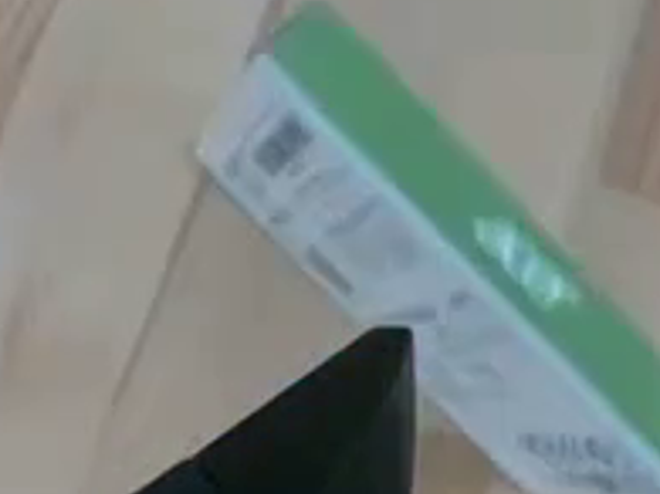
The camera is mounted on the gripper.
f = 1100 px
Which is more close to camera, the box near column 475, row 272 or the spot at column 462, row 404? the box near column 475, row 272
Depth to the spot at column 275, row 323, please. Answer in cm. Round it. approximately 26 centimeters
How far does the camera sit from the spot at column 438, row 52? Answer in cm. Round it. approximately 28 centimeters
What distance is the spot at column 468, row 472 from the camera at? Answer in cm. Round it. approximately 27 centimeters
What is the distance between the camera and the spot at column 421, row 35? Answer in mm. approximately 279 millimeters
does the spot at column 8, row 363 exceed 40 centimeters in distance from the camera no
